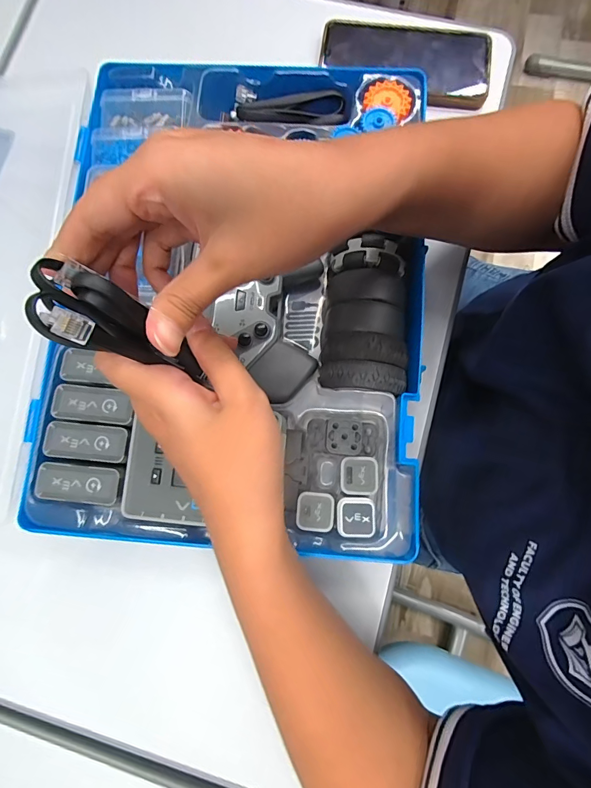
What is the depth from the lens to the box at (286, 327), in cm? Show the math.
Opposite edges: (202, 66), (202, 545)
True size across the line of sight ≈ 37.1 cm
Size in pixels = 545 − 66 = 479 px
Focal length ≈ 380 px
Distance from the camera = focal length × true size / size in pixels = 380 × 37.1 / 479 = 29.4 cm
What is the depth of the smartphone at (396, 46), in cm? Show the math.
Opposite edges: (321, 58), (489, 72)
True size across the line of sight ≈ 16.4 cm
Size in pixels = √((489 − 321)² + (72 − 58)²) = 169 px
Distance from the camera = focal length × true size / size in pixels = 380 × 16.4 / 169 = 36.9 cm
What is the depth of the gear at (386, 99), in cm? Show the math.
Opposite edges: (362, 100), (413, 100)
True size across the line of sight ≈ 3.9 cm
Size in pixels = 413 − 362 = 51 px
Distance from the camera = focal length × true size / size in pixels = 380 × 3.9 / 51 = 29.1 cm
